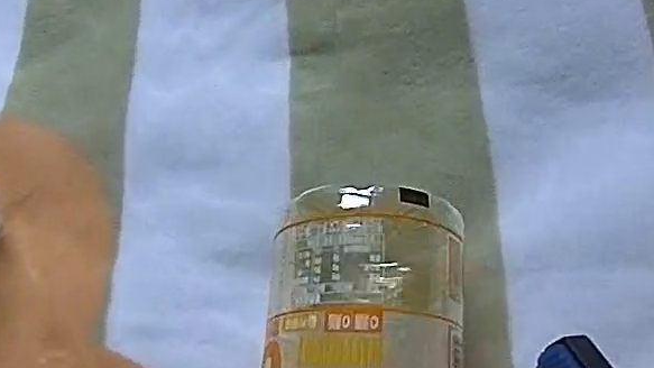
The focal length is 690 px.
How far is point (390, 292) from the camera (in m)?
0.178
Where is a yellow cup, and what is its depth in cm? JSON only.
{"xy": [368, 337], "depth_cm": 17.4}
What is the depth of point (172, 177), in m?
0.266
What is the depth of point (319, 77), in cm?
26.6
